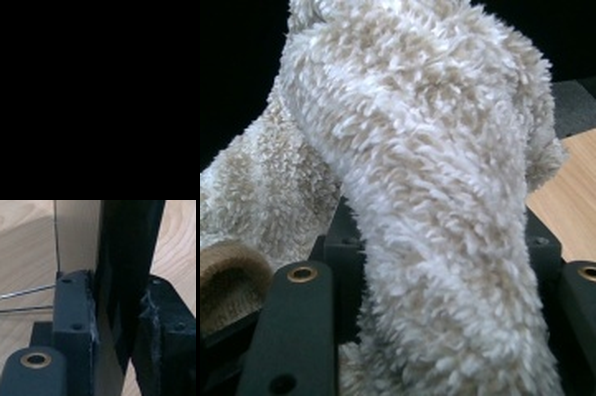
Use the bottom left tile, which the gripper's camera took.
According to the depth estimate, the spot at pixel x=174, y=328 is 82 mm from the camera.
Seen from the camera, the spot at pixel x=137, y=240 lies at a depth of 82 mm.
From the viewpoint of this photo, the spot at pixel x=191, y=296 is 409 mm away.
